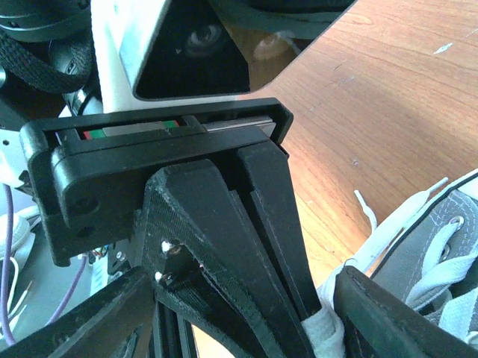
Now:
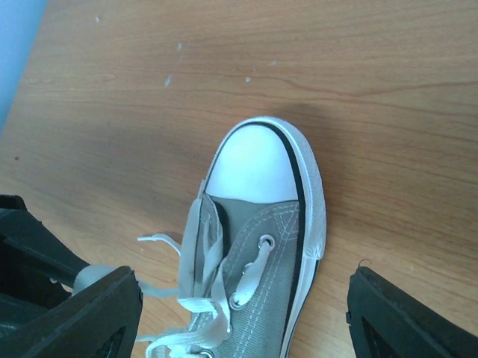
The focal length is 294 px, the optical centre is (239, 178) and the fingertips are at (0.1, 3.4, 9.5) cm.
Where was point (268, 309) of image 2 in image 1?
out of view
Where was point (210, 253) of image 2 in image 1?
[442, 266]
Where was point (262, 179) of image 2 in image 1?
out of view
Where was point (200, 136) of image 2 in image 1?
[455, 125]
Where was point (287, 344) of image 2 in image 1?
out of view
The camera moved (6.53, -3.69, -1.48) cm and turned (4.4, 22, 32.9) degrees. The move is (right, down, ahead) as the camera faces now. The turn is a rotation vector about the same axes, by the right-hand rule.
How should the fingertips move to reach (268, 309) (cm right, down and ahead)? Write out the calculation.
Same point in image 1: out of view, so can't triangulate
Depth ≈ 14.9 cm
Right of the camera = (x - centre x) · depth / focal length = (268 - 239) · 14.9 / 294 = 1.5 cm
Down from the camera = (y - centre y) · depth / focal length = (309 - 178) · 14.9 / 294 = 6.6 cm
From the fingertips = (right, down, depth) - fingertips = (1.5, 6.6, 14.9) - (0.1, 3.4, 9.5) = (1.4, 3.2, 5.4) cm
Would closing now pinch that exact spot? no
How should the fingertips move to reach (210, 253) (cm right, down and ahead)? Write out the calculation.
Same point in image 1: (442, 266)
Lens distortion: small
Without the rotation = (442, 266) rotated by (-4.4, -22, -32.9) degrees = (328, 196)
Shift in x = 328 - 210 = 118 px
Pixels from centre = 328 - 239 = 89 px
Depth = (focal length · move right - pixels from centre · move ahead) / shift = (294 · 6.53 - 89 · (-1.48)) / 118 = (1919.82 - (-131.72)) / 118 = 2051.54 / 118 = 17.4 cm
Right of the camera = (x - centre x) · depth / focal length = (210 - 239) · 17.4 / 294 = -1.7 cm
Down from the camera = (y - centre y) · depth / focal length = (253 - 178) · 17.4 / 294 = 4.4 cm
From the fingertips = (right, down, depth) - fingertips = (-1.7, 4.4, 17.4) - (0.1, 3.4, 9.5) = (-1.8, 1.0, 7.9) cm
Would closing now pinch that exact spot? no
